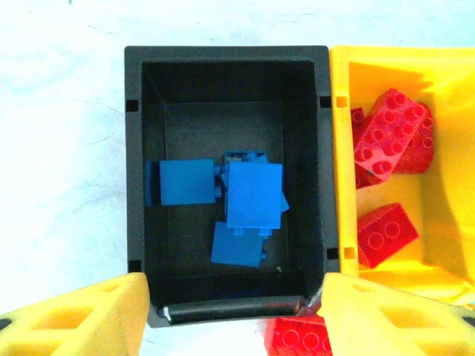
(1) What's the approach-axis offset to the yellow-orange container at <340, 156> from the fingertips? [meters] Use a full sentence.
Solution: The forward distance from the fingertips along the gripper's pointing direction to the yellow-orange container at <340, 156> is 0.090 m.
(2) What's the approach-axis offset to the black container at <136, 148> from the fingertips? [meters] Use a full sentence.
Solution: The forward distance from the fingertips along the gripper's pointing direction to the black container at <136, 148> is 0.086 m.
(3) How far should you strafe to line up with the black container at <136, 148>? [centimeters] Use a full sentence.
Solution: Relative to the jaws, the side-to-side position of the black container at <136, 148> is 5.4 cm left.
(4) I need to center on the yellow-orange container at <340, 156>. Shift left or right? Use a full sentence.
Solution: With the gripper as reference, the yellow-orange container at <340, 156> sits to the right.
